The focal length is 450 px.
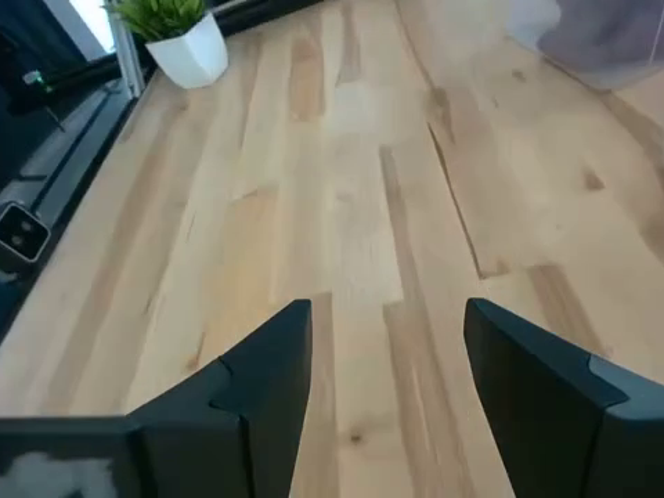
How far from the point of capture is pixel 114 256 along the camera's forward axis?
394 mm

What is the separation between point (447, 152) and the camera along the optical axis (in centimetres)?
33.4

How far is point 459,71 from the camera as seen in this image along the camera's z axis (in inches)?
15.93

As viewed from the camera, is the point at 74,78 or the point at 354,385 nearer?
the point at 354,385

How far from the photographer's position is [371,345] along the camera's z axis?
9.77 inches

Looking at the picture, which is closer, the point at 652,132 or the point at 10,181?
the point at 652,132

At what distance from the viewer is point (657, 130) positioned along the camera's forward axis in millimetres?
277

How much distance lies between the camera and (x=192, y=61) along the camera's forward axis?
564 mm

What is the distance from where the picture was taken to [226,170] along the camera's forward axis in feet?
1.397

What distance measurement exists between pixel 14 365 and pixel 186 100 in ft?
1.205

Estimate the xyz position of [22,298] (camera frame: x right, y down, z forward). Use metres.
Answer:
(-0.266, 0.042, 0.399)

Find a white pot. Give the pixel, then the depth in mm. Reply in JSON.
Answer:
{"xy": [197, 57], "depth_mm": 561}

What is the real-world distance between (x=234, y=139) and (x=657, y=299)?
1.269ft

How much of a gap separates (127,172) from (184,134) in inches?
2.88

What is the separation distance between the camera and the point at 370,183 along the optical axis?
1.123 feet

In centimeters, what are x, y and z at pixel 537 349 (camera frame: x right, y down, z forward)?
(3.5, 1.7, 7.5)

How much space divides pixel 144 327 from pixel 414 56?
35.8cm

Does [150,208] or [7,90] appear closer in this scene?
[150,208]
